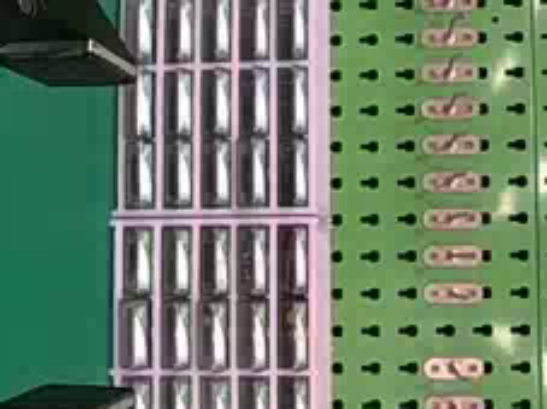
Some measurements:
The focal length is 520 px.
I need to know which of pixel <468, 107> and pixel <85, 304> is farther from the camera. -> pixel <468, 107>
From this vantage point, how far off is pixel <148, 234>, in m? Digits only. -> 0.590
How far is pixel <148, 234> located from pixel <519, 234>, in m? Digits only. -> 0.459
